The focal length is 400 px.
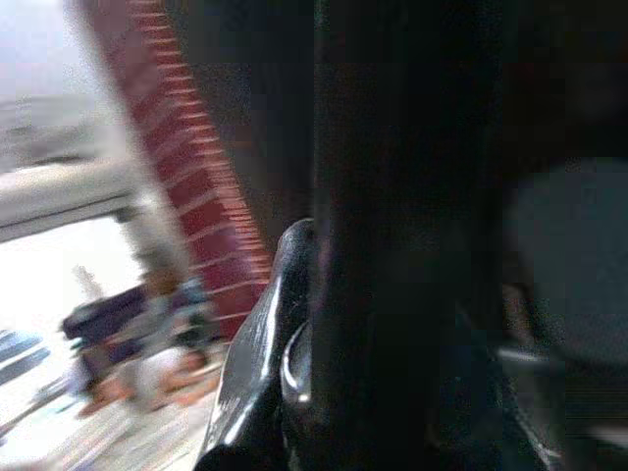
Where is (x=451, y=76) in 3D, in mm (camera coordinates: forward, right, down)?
(54, 18, -21)

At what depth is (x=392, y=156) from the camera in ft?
0.19

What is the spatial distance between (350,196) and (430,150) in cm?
1.3

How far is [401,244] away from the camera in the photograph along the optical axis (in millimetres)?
60

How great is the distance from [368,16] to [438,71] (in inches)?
0.47

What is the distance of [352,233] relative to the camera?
0.198 ft

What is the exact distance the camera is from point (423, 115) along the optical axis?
56mm

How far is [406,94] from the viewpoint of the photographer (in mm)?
56

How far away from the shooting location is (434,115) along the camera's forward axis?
0.183 feet

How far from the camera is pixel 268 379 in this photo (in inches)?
2.42

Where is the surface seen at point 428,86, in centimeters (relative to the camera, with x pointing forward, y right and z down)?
(5.5, 1.5, -2.0)

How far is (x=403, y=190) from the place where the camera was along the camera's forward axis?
5.8 centimetres

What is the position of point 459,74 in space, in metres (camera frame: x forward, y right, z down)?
(0.054, 0.019, -0.021)

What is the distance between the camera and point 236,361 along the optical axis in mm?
66
